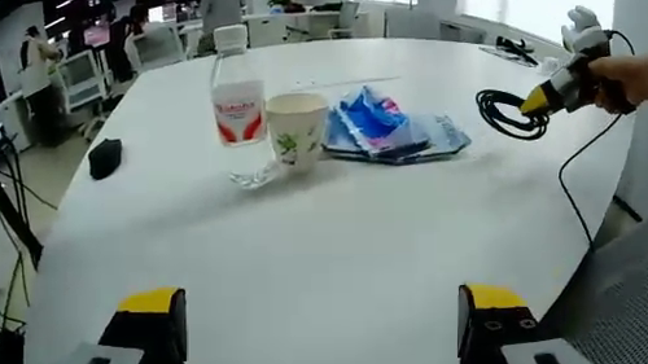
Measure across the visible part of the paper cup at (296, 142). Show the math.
Actual size ≈ 9.4 cm
Edges: (296, 93), (296, 171)
Apparent size = 171 - 93 = 78 px
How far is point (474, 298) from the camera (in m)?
0.087
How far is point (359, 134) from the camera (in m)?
0.375
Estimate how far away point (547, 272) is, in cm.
19.2
